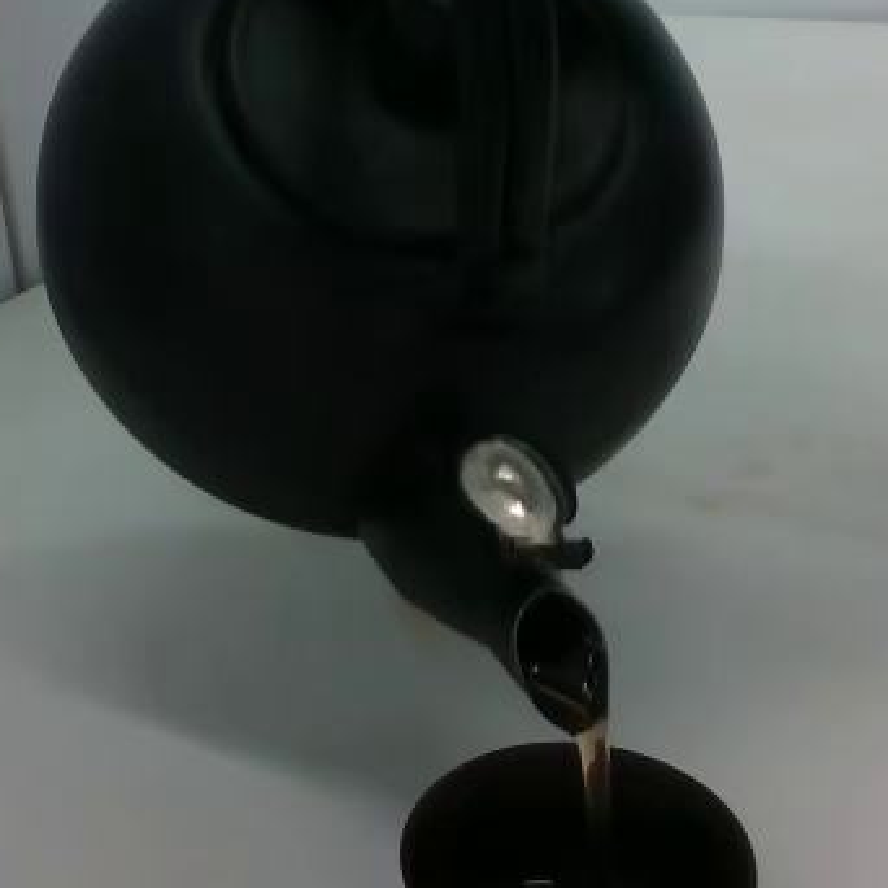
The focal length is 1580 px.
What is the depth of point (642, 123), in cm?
23.7
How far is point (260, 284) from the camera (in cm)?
23.0
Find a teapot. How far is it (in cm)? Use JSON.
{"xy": [302, 276], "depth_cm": 22.8}
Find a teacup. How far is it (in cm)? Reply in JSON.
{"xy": [575, 886], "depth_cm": 26.1}
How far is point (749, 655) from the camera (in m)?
0.32
